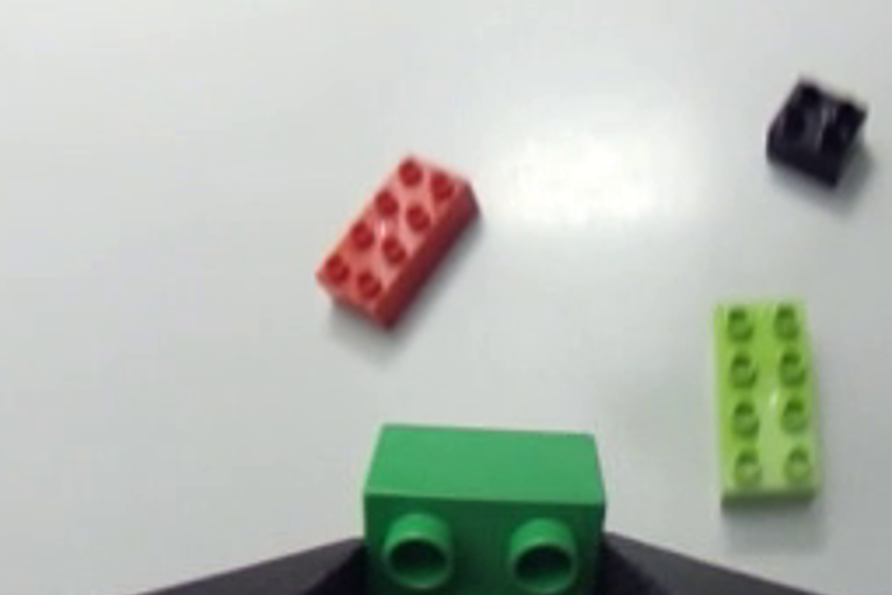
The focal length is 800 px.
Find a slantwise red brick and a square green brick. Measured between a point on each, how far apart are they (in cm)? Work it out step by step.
Slantwise red brick: at (397, 239), depth ≈ 29.3 cm
Square green brick: at (484, 551), depth ≈ 10.1 cm
Offset across the image ≈ 7.1 cm
Depth offset = 29.3 − 10.1 = 19.2 cm
Total distance = √(offset across the image² + depth offset²) = √(7.1² + 19.2²) = 20.5 cm
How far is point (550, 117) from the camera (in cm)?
32.9
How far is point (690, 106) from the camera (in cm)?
31.4
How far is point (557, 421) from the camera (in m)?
0.273
